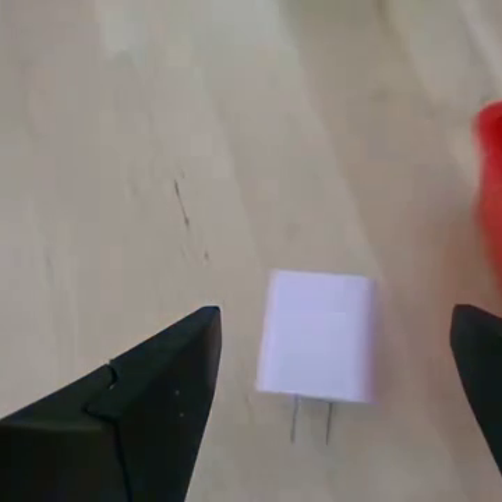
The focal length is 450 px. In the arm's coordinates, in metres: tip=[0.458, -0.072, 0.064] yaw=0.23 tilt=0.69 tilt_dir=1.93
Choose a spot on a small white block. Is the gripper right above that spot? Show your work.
Small white block: pixel (318, 335)
Going straight down, the gripper lands at: (345, 347)
Gap right in the image: about -0.009 m
Gap up in the image: about 0.004 m
Image right, in the arm's axes = (cos(yaw), sin(yaw)) = (cos(0.23), sin(0.23)) = (0.974, 0.228)
Image up, in the arm's axes = (-sin(yaw), cos(yaw)) = (-0.228, 0.974)
Move = gap right * image right + gap up * image up = -0.009 * (0.974, 0.228) + 0.004 * (-0.228, 0.974) = (-0.010, 0.002) m
Target = tip + move = (0.458, -0.072) + (-0.010, 0.002) = (0.448, -0.070) m
Distance to move = sqrt((-0.010)^2 + 0.002^2) = 0.010 m
Lined up (within 0.02 m)? 0.010 < 0.02, so yes
